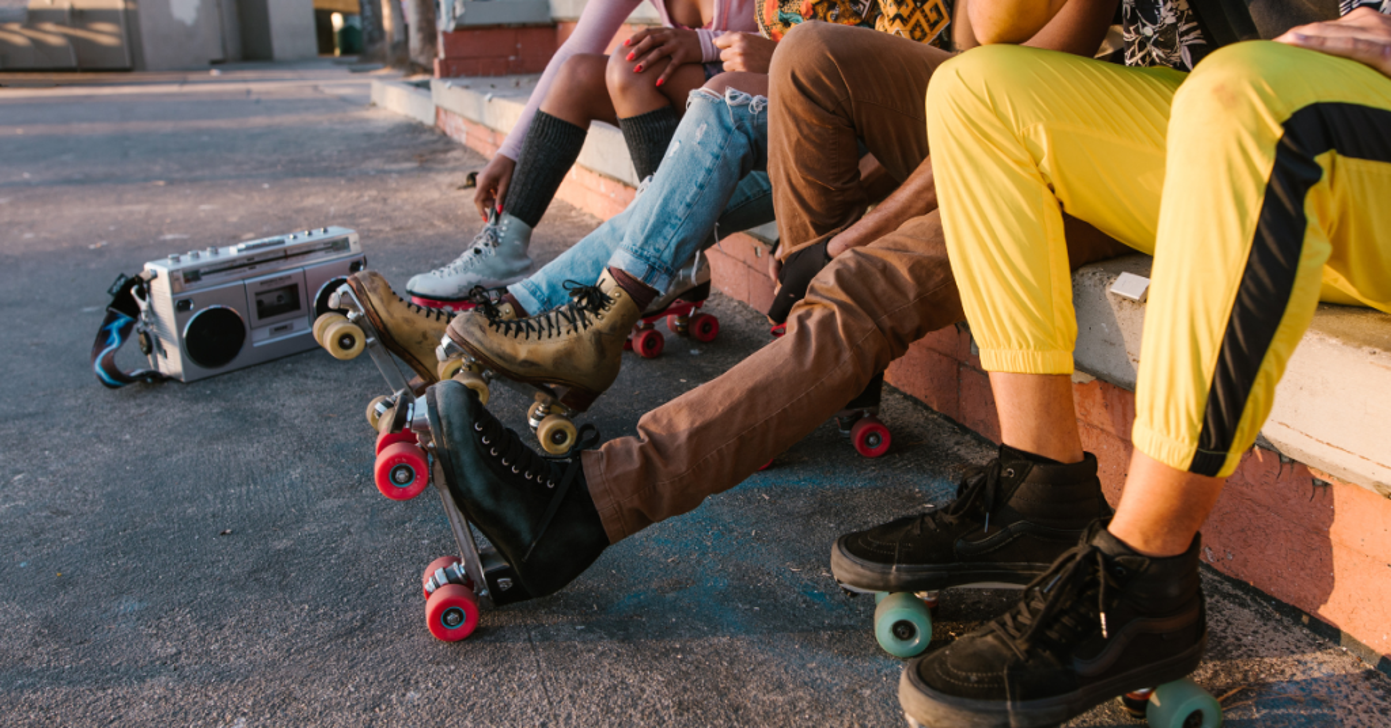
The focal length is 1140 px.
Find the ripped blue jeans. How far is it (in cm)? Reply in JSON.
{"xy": [675, 204], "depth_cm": 152.5}
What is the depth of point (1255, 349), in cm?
92.0
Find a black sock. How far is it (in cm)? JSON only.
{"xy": [541, 166], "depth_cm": 189.3}
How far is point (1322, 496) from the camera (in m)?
1.124
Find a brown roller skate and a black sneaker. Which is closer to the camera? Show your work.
Brown roller skate: at (548, 355), depth ≈ 149.3 cm
Black sneaker: at (978, 530), depth ≈ 115.3 cm
Compare the depths: 115.3 < 149.3
Answer: black sneaker
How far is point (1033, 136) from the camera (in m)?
1.082
